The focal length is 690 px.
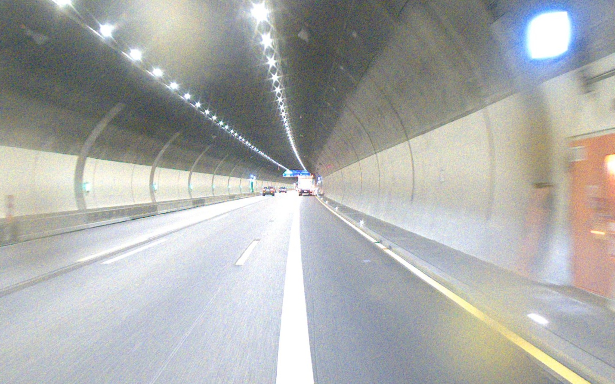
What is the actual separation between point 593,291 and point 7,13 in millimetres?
19739

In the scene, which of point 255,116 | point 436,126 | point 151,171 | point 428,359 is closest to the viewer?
point 428,359

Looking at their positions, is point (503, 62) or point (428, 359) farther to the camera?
point (503, 62)

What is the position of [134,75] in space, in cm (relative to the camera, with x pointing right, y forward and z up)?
(-917, 3680, 587)

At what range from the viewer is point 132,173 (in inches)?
2106

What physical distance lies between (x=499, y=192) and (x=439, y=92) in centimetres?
446

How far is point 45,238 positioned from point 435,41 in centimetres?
1229

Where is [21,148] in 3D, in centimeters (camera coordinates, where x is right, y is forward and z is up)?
(-1298, 3161, 189)

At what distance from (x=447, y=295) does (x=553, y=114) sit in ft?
10.7

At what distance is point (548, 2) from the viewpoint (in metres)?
9.61

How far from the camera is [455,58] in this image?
14806 millimetres

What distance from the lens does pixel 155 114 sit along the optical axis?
48.2m

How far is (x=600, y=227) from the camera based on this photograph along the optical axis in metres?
9.27

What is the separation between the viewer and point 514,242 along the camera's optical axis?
40.8 feet

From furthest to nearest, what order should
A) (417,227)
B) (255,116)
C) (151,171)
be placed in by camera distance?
(255,116) > (151,171) > (417,227)

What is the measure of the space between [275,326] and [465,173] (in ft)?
33.1

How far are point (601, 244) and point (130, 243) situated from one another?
42.6 feet

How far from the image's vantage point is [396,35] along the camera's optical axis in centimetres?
1759

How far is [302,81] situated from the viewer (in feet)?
124

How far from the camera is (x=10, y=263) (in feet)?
44.8

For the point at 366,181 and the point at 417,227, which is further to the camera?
the point at 366,181

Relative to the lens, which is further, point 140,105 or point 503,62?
point 140,105

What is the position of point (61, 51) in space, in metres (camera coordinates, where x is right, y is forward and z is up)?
(-9.78, 27.63, 5.32)
